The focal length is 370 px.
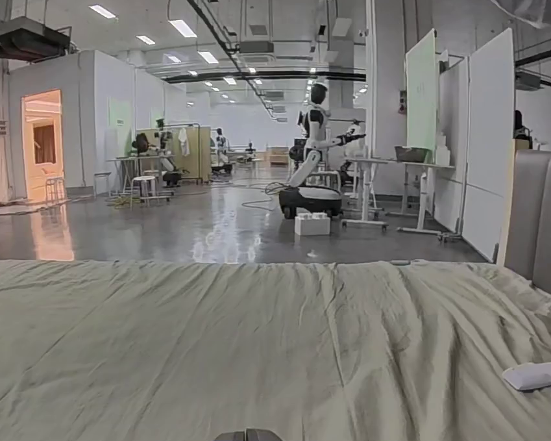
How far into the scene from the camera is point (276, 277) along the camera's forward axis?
900mm

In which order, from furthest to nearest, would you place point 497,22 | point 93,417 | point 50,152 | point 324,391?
1. point 50,152
2. point 497,22
3. point 324,391
4. point 93,417

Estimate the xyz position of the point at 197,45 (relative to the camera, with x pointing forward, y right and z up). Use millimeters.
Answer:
(7037, -1537, 3640)

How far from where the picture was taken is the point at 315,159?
4080mm

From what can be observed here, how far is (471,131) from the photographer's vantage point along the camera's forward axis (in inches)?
116.74

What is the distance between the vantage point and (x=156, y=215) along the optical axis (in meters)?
4.592

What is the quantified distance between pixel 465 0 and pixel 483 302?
274.22 inches

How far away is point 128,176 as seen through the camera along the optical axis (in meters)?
6.233

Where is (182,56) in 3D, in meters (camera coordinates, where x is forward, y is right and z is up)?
(7.079, -1.865, 3.448)

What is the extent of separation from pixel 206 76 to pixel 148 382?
23.416 ft

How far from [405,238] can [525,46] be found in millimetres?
6941

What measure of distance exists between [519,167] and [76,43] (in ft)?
26.050

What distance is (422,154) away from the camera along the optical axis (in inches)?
139.40

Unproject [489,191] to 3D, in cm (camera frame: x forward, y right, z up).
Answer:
(261.5, 167.5, 27.6)

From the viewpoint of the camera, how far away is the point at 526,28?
5953 millimetres

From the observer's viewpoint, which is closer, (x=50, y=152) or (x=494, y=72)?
(x=494, y=72)

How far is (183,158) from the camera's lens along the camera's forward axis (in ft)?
22.358

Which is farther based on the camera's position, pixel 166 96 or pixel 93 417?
pixel 166 96

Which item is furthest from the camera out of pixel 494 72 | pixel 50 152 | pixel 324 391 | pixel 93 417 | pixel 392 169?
pixel 50 152

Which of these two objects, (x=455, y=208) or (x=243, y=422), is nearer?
(x=243, y=422)

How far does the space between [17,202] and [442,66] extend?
291.11 inches

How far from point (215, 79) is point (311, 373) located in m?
7.112

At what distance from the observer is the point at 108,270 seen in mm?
934
